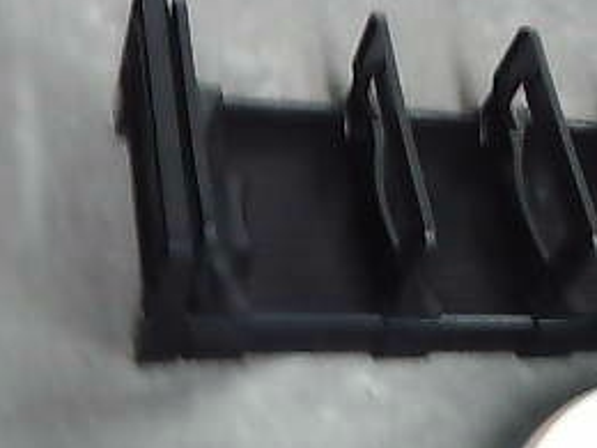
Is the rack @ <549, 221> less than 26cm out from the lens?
Nope.
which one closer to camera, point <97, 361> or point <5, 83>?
Point <97, 361>.
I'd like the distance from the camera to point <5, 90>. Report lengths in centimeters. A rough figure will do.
About 44cm.
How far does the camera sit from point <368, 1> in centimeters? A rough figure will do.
About 54cm.
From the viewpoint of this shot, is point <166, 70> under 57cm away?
Yep.
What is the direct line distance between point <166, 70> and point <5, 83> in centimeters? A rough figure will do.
About 11cm.
